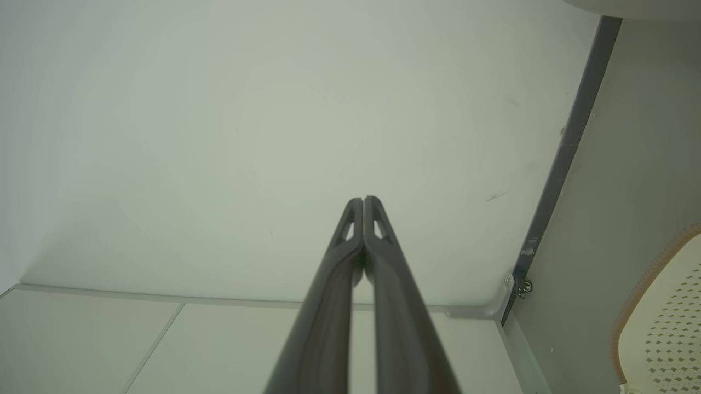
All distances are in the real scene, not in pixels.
> What is the Euclidean distance between point [212, 62] and point [320, 214]?
47.4 cm
> is point [212, 62] behind point [212, 233] depth-wise
Return a boolean.
false
> What's the z-distance of point [519, 165] from the camera?
72.1 cm
> Estimate how far from the lens point [485, 155] is.
71.2 cm
> What is the distance between the camera and point [392, 186]?
78.0 cm
